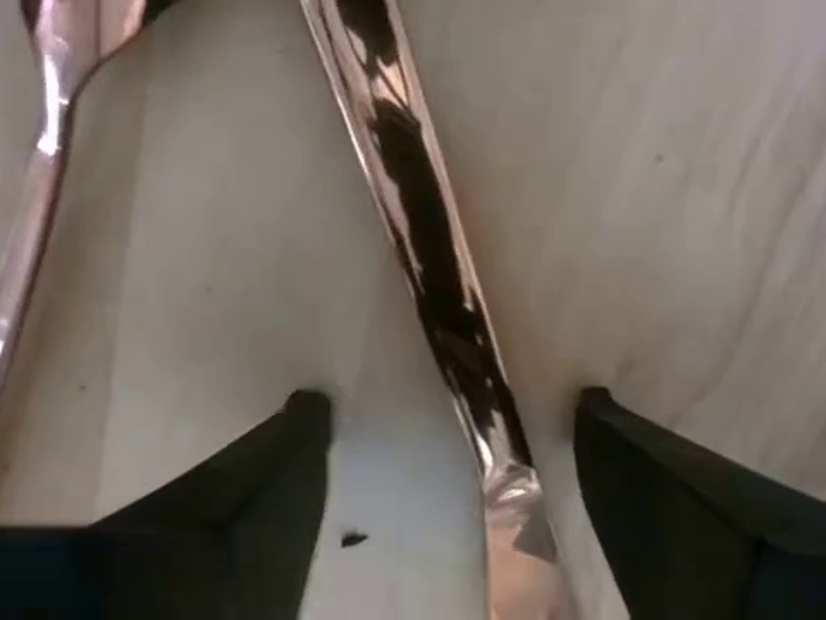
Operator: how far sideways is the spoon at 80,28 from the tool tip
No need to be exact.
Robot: left 57 millimeters
